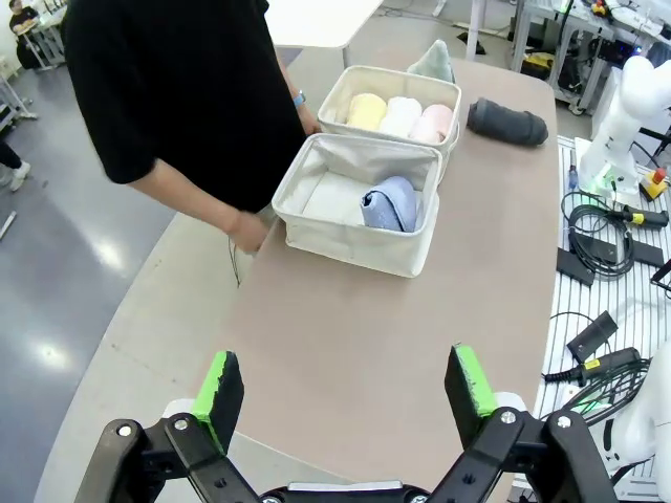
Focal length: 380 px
Question: how far away is pixel (89, 327) from the pale pink roll at (429, 124)
Answer: approx 188.9cm

Question: how far away is the periwinkle blue cone towel at (391, 202) from pixel (294, 411)
Answer: approx 38.3cm

Question: how far away is pixel (329, 67) from pixel (300, 452)
Answer: approx 269.7cm

Question: how far away is pixel (531, 399) from pixel (44, 154)
Answer: approx 368.3cm

Question: camera to pixel (329, 67) distance pls
Answer: Its depth is about 262.7cm.

Question: How much farther than the periwinkle blue cone towel at (391, 202) is the pale pink roll at (429, 124) from the camera?
Answer: 19.1cm, approximately.

Question: Is the distance from the camera to pixel (44, 154) greater than the distance to pixel (531, 399)?
Answer: yes

Question: Distance of pixel (317, 294) from the lens?
Answer: About 70.8cm from the camera.

